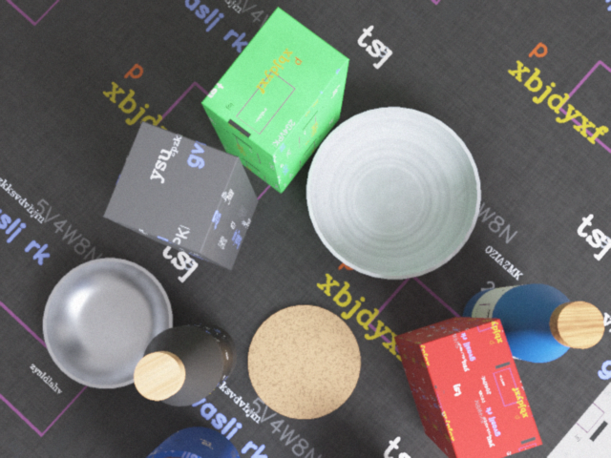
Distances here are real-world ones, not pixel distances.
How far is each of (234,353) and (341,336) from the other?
10.1cm

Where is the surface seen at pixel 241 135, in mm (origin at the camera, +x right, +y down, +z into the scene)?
(-48, -70, 574)

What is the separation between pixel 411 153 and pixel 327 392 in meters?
0.24

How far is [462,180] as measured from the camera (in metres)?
0.71

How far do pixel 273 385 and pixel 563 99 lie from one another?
1.282ft

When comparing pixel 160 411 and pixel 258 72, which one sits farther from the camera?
pixel 160 411

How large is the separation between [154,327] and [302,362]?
141 mm

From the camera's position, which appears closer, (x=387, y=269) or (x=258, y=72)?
(x=258, y=72)

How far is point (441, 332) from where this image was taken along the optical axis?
0.60 metres

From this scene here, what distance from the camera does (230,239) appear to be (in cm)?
64.1

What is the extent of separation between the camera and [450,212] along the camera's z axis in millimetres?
719

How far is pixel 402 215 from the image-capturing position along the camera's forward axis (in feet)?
2.40

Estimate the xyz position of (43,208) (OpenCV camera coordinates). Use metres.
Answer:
(-0.251, -0.020, 0.737)

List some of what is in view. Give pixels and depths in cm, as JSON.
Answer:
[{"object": "box", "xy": [468, 388], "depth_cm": 55.3}]

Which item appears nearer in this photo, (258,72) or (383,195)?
(258,72)

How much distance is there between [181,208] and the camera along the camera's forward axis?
0.52 metres

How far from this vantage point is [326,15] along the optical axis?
757mm

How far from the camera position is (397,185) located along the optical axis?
734mm
